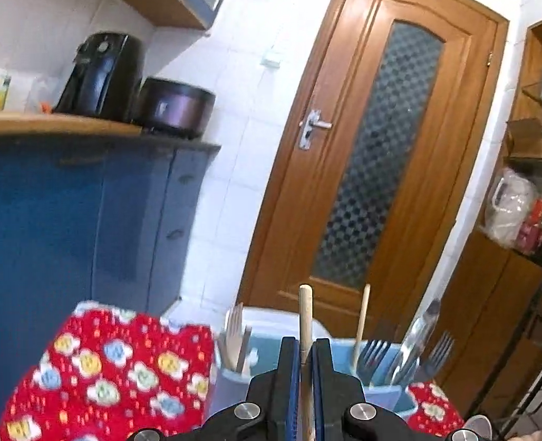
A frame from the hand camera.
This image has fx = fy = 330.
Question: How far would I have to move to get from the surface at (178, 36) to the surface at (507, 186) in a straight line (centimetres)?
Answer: 163.1

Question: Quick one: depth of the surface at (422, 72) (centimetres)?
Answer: 126.8

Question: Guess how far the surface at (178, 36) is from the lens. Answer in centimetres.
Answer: 138.1

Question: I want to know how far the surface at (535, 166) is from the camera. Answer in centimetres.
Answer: 95.1

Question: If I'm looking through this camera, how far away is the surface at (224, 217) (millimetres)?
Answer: 1520

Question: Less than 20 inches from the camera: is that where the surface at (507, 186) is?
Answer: Nope.

